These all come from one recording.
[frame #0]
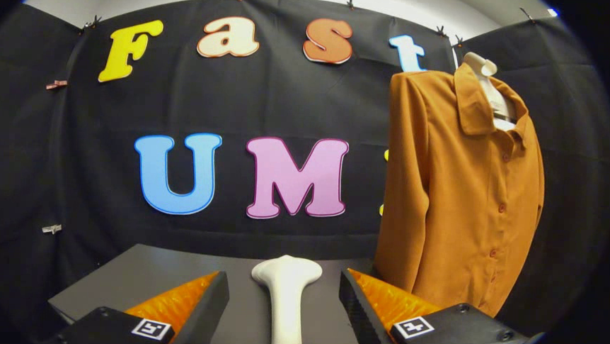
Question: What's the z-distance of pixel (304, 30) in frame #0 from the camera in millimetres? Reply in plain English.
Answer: The distance from the camera to pixel (304, 30) in frame #0 is 753 mm.

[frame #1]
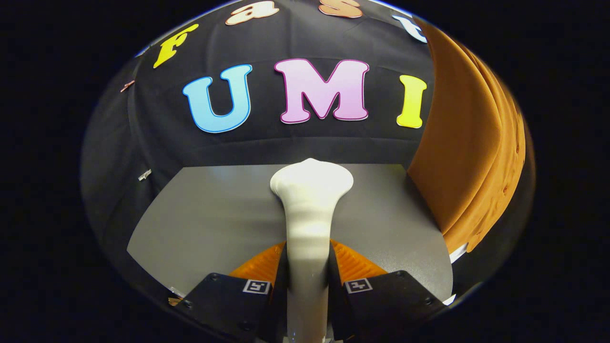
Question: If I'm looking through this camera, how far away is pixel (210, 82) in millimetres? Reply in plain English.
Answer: Measured from the camera, pixel (210, 82) is 423 mm away.

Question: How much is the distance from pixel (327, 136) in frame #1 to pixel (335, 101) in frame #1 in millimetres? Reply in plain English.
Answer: The straight-line distance between pixel (327, 136) in frame #1 and pixel (335, 101) in frame #1 is 174 mm.

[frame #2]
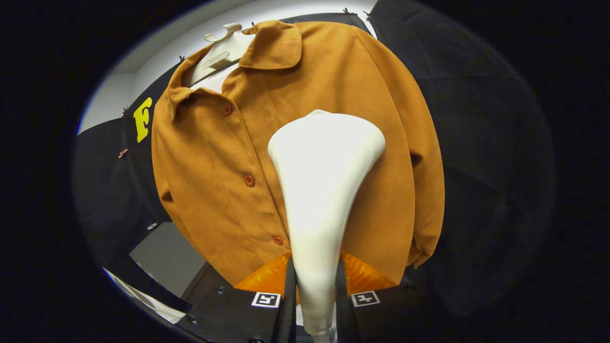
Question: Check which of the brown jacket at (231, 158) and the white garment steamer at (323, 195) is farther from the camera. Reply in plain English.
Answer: Looking at the brown jacket at (231, 158) and the white garment steamer at (323, 195), the one further back is the brown jacket.

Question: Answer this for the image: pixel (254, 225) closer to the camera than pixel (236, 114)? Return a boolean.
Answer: False

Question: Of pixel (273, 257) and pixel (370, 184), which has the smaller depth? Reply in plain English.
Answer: Of pixel (273, 257) and pixel (370, 184), the one in front from the camera's view is pixel (370, 184).

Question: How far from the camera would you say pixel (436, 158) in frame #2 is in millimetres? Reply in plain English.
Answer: Pixel (436, 158) in frame #2 sits 151 mm from the camera.

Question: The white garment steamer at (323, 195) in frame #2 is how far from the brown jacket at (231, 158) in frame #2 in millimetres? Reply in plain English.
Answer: From the brown jacket at (231, 158) in frame #2 to the white garment steamer at (323, 195) in frame #2 it is 124 mm.

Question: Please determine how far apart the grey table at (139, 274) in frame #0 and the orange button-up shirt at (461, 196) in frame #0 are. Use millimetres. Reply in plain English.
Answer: The estimated distance from the orange button-up shirt at (461, 196) in frame #0 to the grey table at (139, 274) in frame #0 is 583 mm.

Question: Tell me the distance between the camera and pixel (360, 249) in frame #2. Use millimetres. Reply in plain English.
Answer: The estimated depth of pixel (360, 249) in frame #2 from the camera is 182 mm.

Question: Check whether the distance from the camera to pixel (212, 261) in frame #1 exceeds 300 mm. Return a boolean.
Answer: False

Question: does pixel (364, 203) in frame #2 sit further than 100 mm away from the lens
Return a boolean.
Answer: True

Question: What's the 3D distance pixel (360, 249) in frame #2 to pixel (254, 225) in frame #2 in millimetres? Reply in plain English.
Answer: Pixel (360, 249) in frame #2 and pixel (254, 225) in frame #2 sit about 144 mm from each other.

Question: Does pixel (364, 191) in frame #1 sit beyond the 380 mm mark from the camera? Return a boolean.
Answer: False

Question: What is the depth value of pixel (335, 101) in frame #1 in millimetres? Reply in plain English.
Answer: Pixel (335, 101) in frame #1 sits 510 mm from the camera.

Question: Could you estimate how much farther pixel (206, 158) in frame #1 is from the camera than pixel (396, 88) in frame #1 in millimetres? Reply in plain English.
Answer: The additional distance from the camera to pixel (206, 158) in frame #1, beyond pixel (396, 88) in frame #1, is 239 mm.

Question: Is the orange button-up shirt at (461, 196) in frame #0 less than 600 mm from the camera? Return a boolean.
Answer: True

